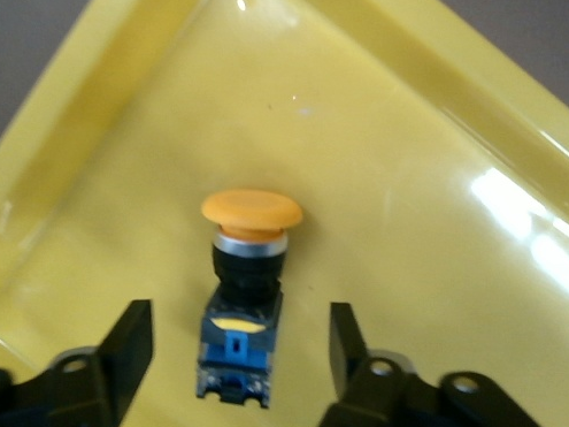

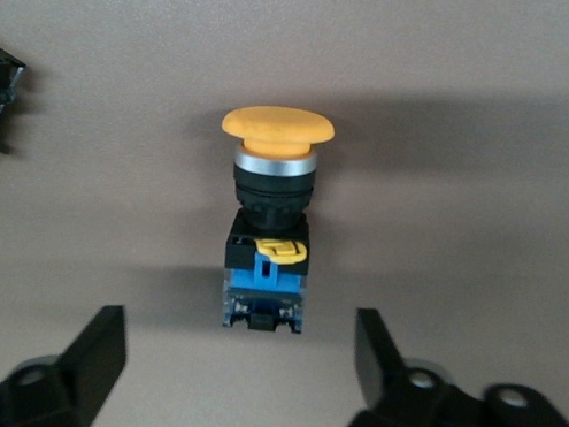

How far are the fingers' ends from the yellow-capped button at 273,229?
1.5 inches.
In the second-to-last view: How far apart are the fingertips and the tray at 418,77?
4.5 inches.
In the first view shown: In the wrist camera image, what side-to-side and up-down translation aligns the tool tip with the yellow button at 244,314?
Right by 0.0 inches, up by 0.1 inches.
